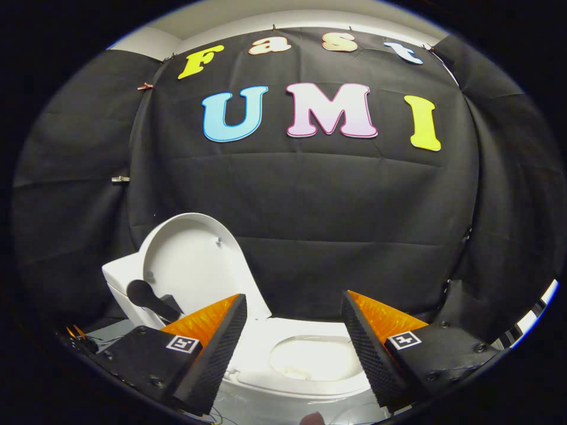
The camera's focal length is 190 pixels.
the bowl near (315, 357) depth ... 0.438 m
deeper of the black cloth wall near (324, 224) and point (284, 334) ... the black cloth wall near (324, 224)
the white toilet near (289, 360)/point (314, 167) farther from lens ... point (314, 167)
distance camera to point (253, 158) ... 0.763 m
